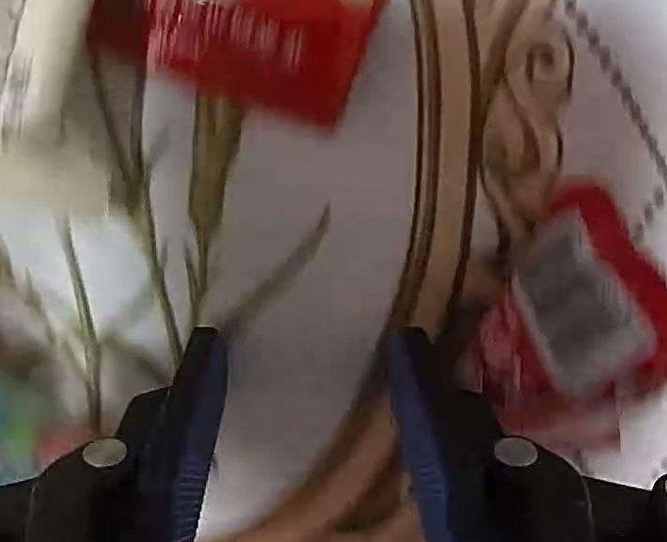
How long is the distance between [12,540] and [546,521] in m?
0.07

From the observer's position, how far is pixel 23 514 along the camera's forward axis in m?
0.07

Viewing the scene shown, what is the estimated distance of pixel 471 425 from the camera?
85 mm

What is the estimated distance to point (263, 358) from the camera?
11.3 centimetres

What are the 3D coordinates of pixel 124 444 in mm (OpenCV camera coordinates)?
(-29, 25, 76)

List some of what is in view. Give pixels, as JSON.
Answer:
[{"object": "oval tray", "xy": [499, 79]}, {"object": "small red packet", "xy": [582, 306]}]

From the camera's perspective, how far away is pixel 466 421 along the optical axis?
8.7 centimetres

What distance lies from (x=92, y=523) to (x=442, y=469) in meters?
0.05

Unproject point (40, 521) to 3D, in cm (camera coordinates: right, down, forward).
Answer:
(-3.4, 3.1, 5.8)

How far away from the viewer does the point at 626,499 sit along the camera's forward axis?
0.231ft

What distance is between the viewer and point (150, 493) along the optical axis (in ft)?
0.23

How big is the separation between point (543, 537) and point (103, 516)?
52 mm

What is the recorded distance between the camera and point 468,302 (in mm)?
114

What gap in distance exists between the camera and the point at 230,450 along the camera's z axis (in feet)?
0.39
